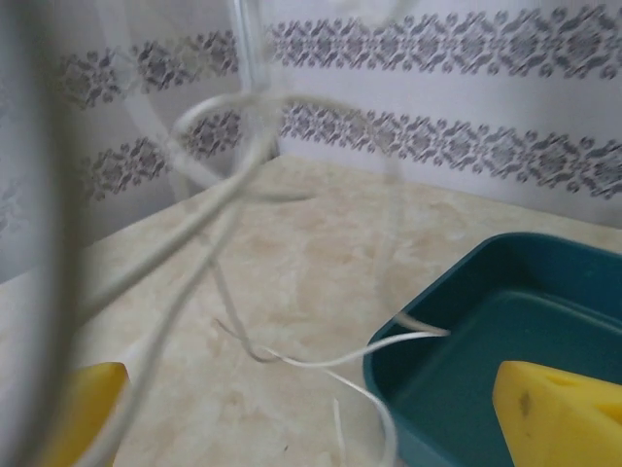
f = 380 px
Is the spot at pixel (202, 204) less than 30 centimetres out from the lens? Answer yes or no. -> No.
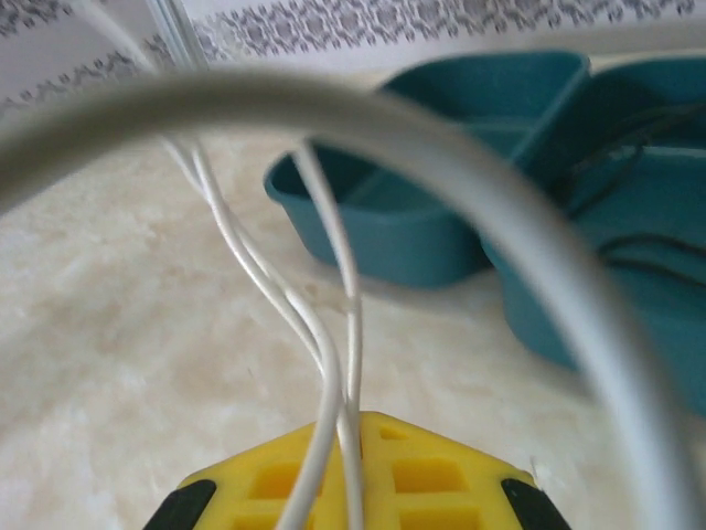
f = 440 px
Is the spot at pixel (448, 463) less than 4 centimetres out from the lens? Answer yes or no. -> No.
